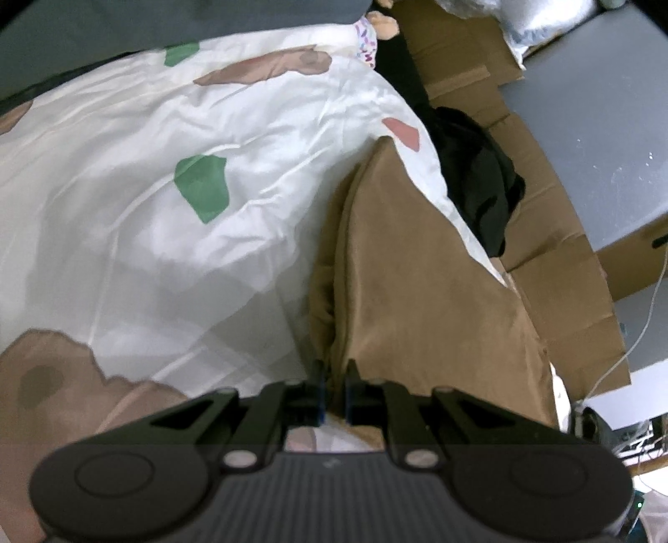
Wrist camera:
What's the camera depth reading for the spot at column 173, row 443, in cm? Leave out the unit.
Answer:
6.1
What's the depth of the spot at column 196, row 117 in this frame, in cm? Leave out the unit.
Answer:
23.8
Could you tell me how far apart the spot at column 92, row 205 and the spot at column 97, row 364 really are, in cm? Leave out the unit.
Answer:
10.8
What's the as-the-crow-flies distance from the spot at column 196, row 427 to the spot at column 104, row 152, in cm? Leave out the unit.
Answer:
22.6
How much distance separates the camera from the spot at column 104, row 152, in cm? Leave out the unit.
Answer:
17.2
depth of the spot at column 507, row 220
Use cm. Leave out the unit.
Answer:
53.9
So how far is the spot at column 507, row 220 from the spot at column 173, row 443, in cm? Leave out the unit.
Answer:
64.3
